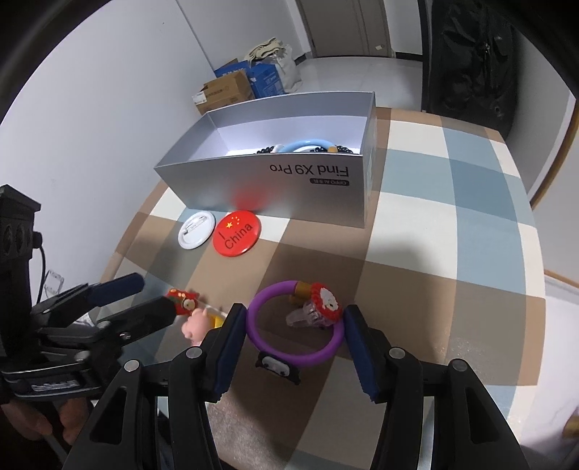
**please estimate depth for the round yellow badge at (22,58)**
The camera can't see the round yellow badge from here.

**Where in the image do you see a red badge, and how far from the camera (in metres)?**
(237,233), 0.172 meters

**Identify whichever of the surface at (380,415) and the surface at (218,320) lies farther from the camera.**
The surface at (218,320)

